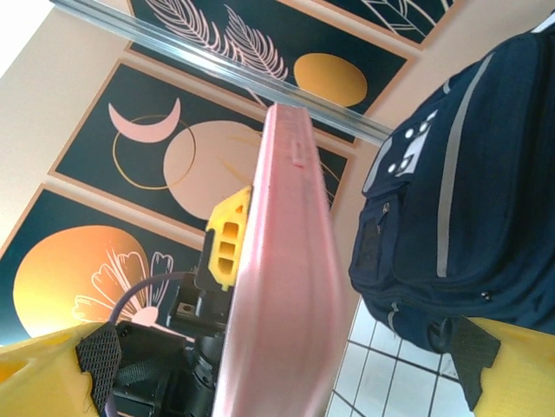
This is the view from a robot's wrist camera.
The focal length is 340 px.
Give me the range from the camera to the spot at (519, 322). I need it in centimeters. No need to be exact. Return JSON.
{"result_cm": 24}
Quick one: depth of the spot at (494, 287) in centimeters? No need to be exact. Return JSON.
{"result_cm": 26}
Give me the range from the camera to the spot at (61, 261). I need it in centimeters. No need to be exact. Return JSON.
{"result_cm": 71}
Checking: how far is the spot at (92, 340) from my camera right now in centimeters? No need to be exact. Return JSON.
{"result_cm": 8}
